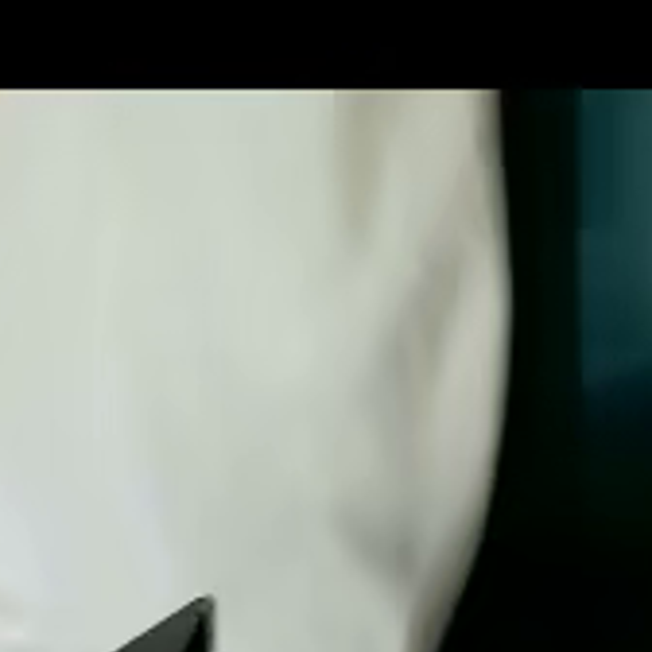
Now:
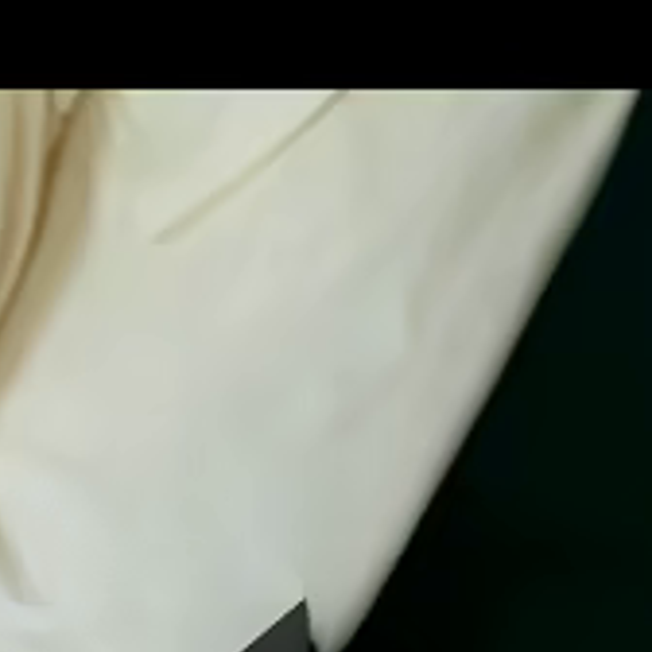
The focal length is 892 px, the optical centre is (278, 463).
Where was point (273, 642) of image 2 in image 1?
on the gripper
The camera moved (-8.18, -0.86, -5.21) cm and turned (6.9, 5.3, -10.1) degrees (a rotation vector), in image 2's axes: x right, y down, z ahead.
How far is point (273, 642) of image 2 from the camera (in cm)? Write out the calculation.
In image 1: it moves with the camera, so can't triangulate
Depth by eye ~ 13.6 cm
